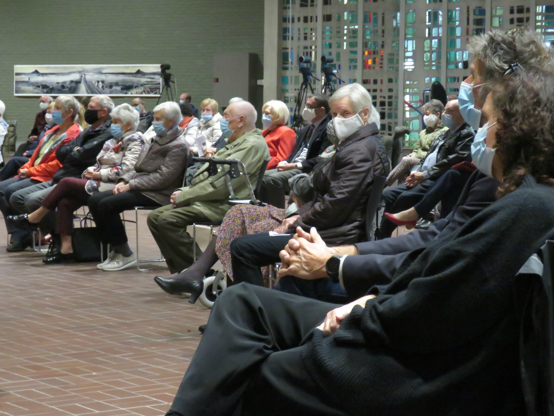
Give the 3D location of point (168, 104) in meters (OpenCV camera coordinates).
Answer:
(-0.88, -0.84, 5.89)

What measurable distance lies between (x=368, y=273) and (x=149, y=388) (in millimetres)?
1324

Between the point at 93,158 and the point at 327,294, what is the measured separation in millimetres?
4073

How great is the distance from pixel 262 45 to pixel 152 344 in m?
13.1

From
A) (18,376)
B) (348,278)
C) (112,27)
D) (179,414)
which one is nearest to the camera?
(179,414)

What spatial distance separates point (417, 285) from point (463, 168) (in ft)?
10.5

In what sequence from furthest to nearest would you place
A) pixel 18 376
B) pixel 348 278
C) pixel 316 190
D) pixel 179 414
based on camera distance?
pixel 316 190 → pixel 18 376 → pixel 348 278 → pixel 179 414

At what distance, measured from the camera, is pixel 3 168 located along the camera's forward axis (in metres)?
8.07

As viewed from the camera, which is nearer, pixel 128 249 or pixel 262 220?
pixel 262 220

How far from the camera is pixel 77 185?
247 inches

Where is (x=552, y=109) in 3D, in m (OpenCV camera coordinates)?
(0.57, -0.20, 1.51)

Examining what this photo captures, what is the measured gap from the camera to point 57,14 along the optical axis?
57.9 ft

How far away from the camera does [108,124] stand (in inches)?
260

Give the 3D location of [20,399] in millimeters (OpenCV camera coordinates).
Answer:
(-1019, 757, 2873)

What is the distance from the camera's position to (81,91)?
57.4 feet

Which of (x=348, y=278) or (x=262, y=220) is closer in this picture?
(x=348, y=278)

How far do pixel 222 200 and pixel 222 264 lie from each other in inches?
42.3

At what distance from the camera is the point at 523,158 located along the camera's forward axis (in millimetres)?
1525

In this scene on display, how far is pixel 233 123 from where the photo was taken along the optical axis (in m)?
5.26

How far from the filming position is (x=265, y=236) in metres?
3.55

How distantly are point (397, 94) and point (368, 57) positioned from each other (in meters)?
0.92

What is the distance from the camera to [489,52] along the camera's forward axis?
2318 mm

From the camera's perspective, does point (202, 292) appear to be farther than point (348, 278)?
Yes
